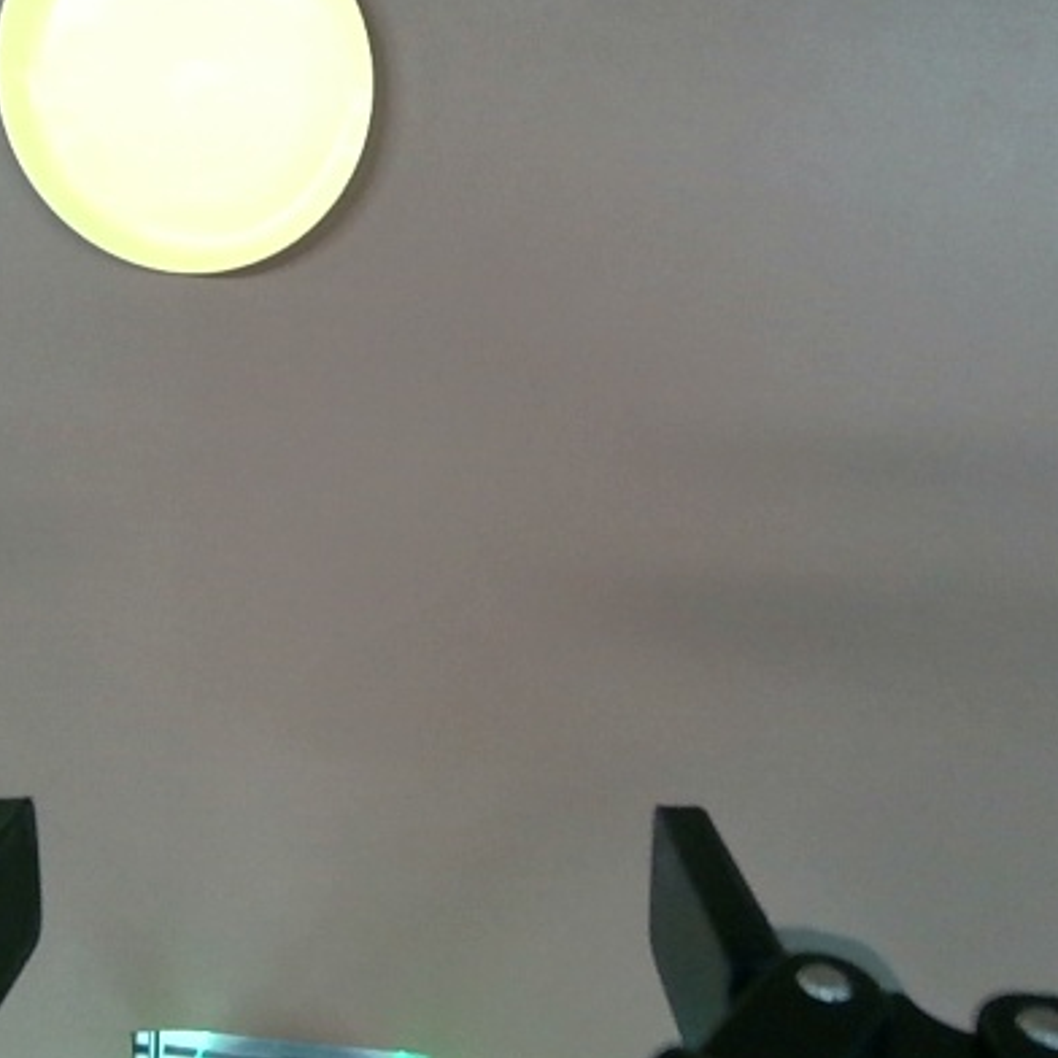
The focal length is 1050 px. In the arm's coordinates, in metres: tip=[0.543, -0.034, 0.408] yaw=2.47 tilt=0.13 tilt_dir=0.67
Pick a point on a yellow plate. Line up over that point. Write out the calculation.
Yellow plate: pixel (184, 74)
Spot straight below the gripper: (418, 383)
Offset right in the picture ≈ -0.116 m
Offset up in the picture ≈ 0.158 m
Picture right, in the arm's axes = (cos(yaw), sin(yaw)) = (cos(2.47), sin(2.47)) = (-0.783, 0.622)
Picture up, in the arm's axes = (-sin(yaw), cos(yaw)) = (-0.622, -0.783)
Move = offset right × picture right + offset up × picture up = -0.116 × (-0.783, 0.622) + 0.158 × (-0.622, -0.783) = (-0.007, -0.196) m
Target = tip + move = (0.543, -0.034) + (-0.007, -0.196) = (0.536, -0.230) m
Length of the move = √((-0.007)² + (-0.196)²) = 0.196 m
Already lined up (within 0.02 m)? 0.196 ≥ 0.02, so no
